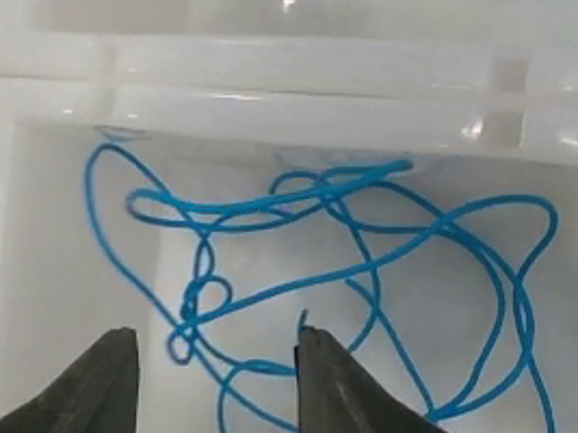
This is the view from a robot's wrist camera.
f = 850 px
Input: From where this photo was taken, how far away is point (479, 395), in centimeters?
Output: About 23.5 centimetres.
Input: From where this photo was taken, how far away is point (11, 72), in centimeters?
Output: About 20.3 centimetres.
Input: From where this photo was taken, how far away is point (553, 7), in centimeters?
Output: About 23.4 centimetres.
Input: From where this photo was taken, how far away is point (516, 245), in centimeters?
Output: About 23.3 centimetres.
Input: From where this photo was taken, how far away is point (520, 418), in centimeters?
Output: About 23.1 centimetres.
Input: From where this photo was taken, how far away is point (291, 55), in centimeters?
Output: About 17.7 centimetres.
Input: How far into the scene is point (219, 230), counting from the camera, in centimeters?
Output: About 26.1 centimetres.
